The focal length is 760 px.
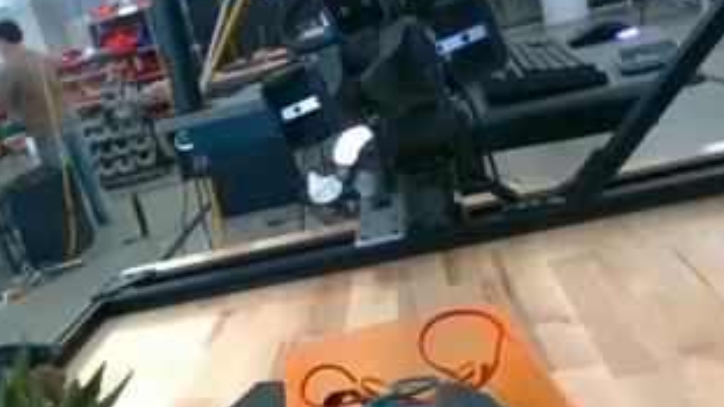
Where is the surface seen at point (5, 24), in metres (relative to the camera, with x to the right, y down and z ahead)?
(-1.606, -0.806, 3.350)

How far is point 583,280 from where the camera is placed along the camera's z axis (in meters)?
0.447

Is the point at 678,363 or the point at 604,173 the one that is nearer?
the point at 678,363

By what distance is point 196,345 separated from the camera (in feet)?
1.587

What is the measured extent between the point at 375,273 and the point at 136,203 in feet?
10.281

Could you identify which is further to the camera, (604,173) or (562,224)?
(604,173)

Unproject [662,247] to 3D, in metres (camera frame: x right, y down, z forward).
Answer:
(0.176, 0.027, 0.461)

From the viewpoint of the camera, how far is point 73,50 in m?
3.578

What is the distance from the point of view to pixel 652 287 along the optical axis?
42.2 cm

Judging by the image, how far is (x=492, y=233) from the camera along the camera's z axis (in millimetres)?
581

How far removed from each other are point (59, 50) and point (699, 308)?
3.653 meters

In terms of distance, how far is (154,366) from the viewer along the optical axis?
18.52 inches

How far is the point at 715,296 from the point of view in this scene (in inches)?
15.86

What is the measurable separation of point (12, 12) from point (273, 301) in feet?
11.431

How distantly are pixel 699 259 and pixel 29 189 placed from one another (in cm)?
321.7

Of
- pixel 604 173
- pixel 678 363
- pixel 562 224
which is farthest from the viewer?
pixel 604 173

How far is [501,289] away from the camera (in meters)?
0.457

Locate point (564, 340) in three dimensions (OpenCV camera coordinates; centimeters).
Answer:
(10.4, 7.2, 39.4)

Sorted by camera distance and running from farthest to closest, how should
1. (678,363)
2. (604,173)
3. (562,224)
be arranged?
(604,173), (562,224), (678,363)

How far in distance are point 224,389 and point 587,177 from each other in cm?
32.7

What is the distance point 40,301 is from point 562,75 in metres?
2.579

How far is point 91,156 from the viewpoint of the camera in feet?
11.279
